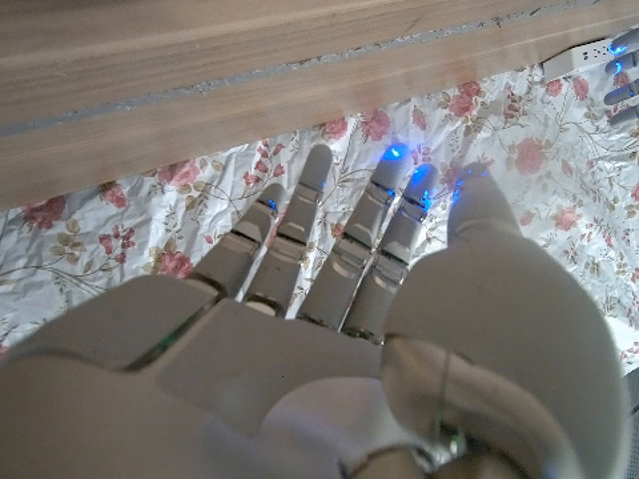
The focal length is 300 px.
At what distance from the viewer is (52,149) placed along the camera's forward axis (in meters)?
0.317

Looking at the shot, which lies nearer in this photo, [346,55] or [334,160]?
[346,55]

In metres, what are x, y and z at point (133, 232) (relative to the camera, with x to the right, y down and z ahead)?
(-0.288, -0.009, 0.506)

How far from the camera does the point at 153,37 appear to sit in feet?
0.652

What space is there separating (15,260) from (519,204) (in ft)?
2.914

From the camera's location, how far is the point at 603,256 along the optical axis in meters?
0.649

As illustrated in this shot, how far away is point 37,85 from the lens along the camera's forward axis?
214 millimetres

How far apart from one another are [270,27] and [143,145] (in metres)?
0.237

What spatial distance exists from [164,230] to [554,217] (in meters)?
0.794

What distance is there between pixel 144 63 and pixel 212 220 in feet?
1.049

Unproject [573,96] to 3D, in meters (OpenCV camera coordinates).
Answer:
(0.585, -0.304, 0.625)

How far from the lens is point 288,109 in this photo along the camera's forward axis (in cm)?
41.4

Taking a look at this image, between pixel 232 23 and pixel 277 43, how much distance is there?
0.155 feet

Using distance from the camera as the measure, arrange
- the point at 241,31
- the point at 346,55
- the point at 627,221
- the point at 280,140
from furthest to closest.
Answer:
the point at 627,221
the point at 280,140
the point at 346,55
the point at 241,31

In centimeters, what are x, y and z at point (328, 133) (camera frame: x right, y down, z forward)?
(1.9, -17.6, 54.3)

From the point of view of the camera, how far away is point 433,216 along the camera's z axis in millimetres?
577

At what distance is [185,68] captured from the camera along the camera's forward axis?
0.792ft

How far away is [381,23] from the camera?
0.846 ft

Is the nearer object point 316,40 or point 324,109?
point 316,40

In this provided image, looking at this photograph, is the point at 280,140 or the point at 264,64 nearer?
the point at 264,64

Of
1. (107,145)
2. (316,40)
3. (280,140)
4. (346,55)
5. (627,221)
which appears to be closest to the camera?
(316,40)

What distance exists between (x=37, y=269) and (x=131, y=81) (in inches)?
15.75

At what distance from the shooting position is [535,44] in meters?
0.471
